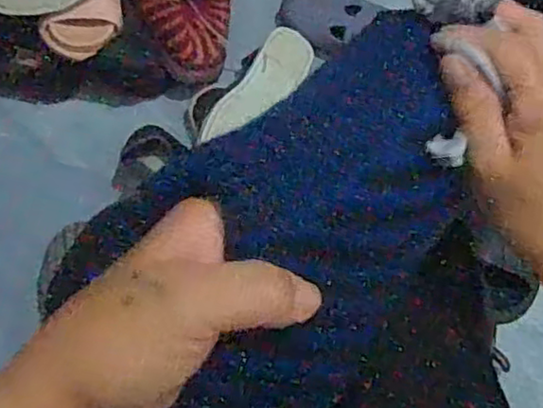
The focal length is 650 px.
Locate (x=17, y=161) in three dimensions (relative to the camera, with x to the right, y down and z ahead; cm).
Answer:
(-32.1, -5.9, 85.8)

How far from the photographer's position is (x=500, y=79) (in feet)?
0.963

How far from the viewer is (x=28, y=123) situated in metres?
0.854

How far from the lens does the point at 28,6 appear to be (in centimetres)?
78.3

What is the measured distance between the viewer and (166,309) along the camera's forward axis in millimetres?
237

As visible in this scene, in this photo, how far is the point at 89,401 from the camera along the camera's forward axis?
239mm

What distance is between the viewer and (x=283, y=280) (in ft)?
0.818

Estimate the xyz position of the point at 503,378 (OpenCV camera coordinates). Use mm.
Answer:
(224, 164, 642)

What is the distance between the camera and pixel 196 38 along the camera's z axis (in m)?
0.803

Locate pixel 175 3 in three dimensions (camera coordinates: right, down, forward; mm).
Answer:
(-121, -254, 803)

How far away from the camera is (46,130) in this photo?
0.855 m

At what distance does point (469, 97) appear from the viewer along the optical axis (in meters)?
0.302
